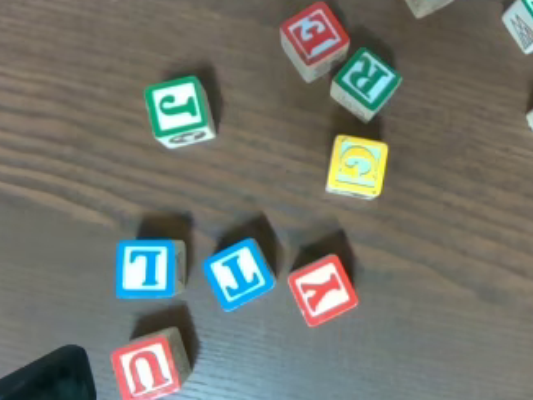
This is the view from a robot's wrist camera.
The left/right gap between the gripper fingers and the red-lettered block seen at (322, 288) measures 0.01 m to the left.
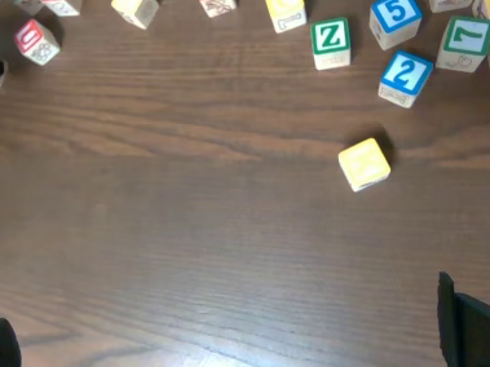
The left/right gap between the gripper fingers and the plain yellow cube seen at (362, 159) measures 0.11 m to the right.
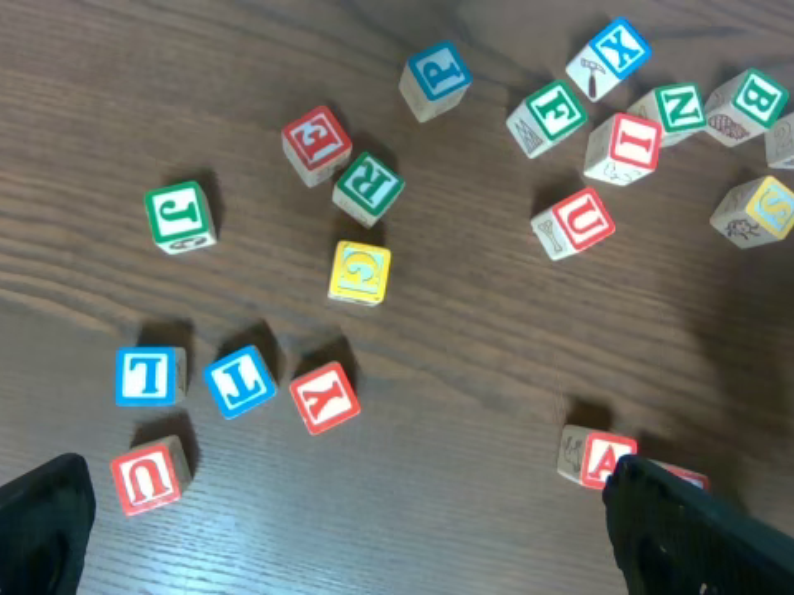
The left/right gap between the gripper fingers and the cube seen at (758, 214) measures 0.25 m to the right.
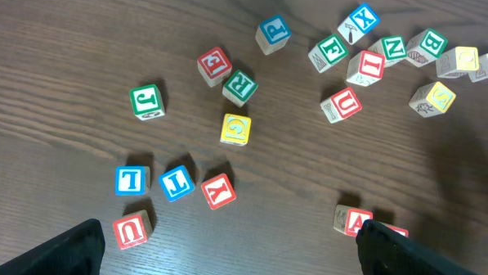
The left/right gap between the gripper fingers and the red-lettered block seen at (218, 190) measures 0.01 m to the left.
